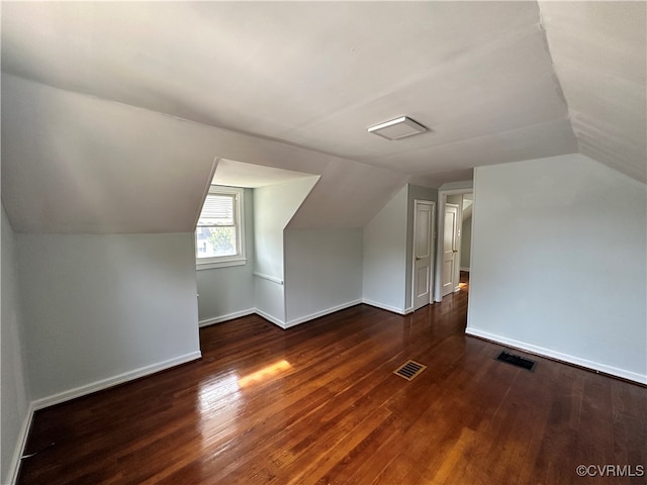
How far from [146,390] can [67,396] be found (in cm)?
61

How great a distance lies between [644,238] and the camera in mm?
2527

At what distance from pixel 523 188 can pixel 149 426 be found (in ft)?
14.6

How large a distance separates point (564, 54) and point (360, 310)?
13.5 feet

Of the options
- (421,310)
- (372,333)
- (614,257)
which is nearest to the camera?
(614,257)

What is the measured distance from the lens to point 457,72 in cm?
130

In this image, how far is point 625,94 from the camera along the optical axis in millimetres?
1177

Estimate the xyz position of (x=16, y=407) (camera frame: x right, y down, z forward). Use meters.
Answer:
(-2.11, 1.13, 1.81)

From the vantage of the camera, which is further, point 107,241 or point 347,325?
point 347,325

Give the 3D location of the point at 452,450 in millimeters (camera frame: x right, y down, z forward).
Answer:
(899, 1449, 1839)

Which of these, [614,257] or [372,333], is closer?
[614,257]

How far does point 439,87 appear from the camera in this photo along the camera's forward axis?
1.45m

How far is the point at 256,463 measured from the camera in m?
1.74

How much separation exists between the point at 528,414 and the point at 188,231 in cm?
363

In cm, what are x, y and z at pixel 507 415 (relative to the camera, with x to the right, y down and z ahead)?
(151, 142, 216)

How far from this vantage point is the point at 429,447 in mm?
1865

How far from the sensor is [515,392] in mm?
2449

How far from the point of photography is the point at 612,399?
2346 millimetres

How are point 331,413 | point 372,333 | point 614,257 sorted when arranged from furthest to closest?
point 372,333, point 614,257, point 331,413

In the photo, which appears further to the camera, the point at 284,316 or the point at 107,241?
the point at 284,316

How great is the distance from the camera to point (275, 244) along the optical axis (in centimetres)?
393

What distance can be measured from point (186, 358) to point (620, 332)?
4576mm

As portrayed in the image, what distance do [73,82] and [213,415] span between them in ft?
8.04
